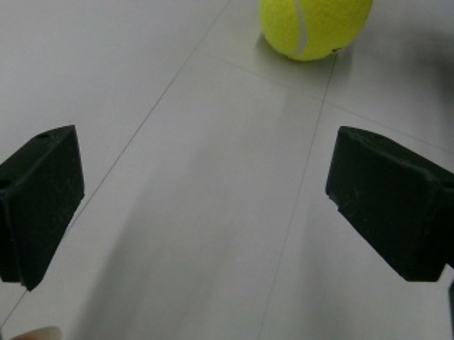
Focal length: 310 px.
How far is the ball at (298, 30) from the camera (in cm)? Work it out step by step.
Physical size ≈ 5.8 cm
Opposite edges: (261, 30), (361, 30)
Size in pixels = 361 - 261 = 100 px
Depth = focal length × physical size / size in pixels = 310 × 5.8 / 100 = 18.0 cm
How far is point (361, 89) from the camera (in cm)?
21.1
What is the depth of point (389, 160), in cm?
7.6
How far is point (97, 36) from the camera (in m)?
0.207
